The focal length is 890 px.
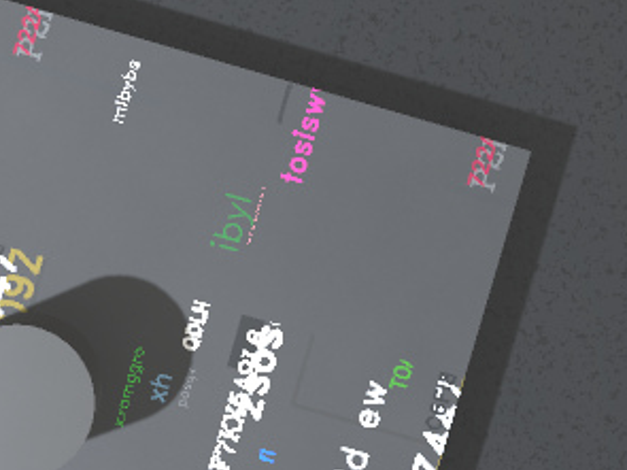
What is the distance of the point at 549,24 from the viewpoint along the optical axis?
196mm

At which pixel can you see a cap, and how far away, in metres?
(20, 396), 0.165 metres

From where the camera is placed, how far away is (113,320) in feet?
0.591

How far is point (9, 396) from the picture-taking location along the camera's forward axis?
0.541 feet

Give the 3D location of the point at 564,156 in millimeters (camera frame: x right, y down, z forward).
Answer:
(53, -17, 199)

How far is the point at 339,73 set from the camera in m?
0.191

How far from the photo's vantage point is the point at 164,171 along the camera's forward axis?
0.179m

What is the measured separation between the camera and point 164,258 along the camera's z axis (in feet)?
0.592

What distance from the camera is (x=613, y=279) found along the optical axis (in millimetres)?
202

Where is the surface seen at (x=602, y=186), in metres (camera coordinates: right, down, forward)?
(0.061, -0.011, 0.200)

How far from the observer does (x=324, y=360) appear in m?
0.186
